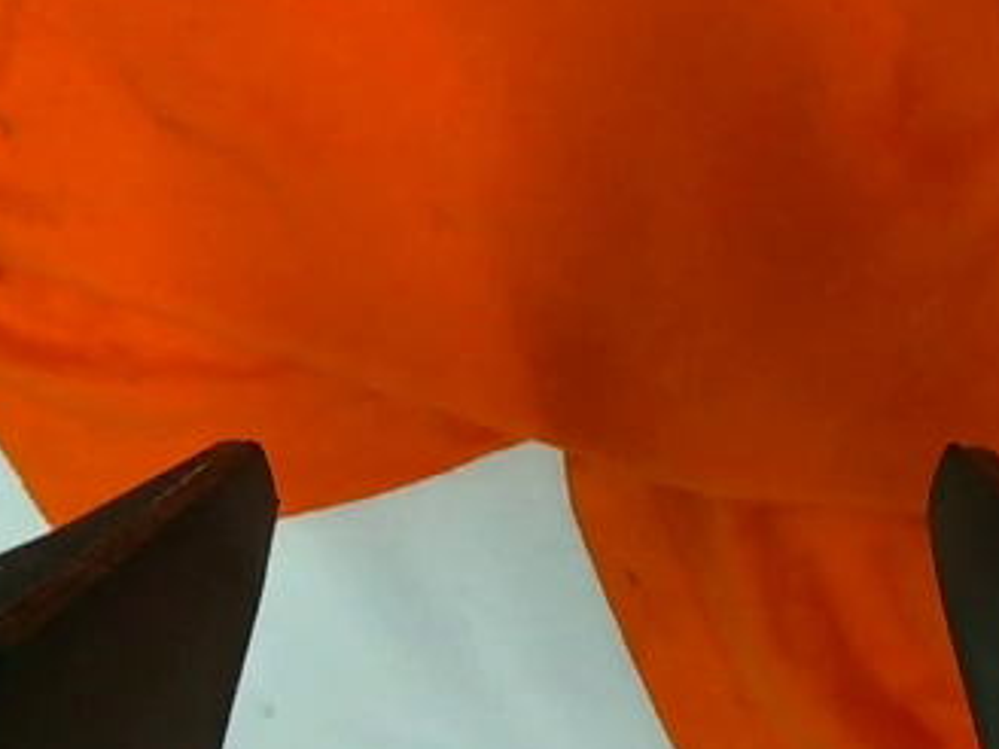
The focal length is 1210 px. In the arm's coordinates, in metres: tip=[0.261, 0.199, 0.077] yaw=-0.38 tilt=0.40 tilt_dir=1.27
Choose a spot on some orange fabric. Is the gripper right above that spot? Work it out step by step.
Orange fabric: at (744, 38)
Where the gripper would land: (614, 250)
Gap right in the image ≈ 0.021 m
Gap up in the image ≈ 0.036 m
Image right, in the arm's axes = (cos(yaw), sin(yaw)) = (cos(-0.38), sin(-0.38)) = (0.929, -0.371)
Image up, in the arm's axes = (-sin(yaw), cos(yaw)) = (0.371, 0.929)
Move = gap right × image right + gap up × image up = 0.021 × (0.929, -0.371) + 0.036 × (0.371, 0.929) = (0.033, 0.026) m
New position = tip + move = (0.261, 0.199) + (0.033, 0.026) = (0.294, 0.225) m
Distance to move = √(0.033² + 0.026²) = 0.042 m
Lined up (within 0.02 m)? 0.042 ≥ 0.02, so no
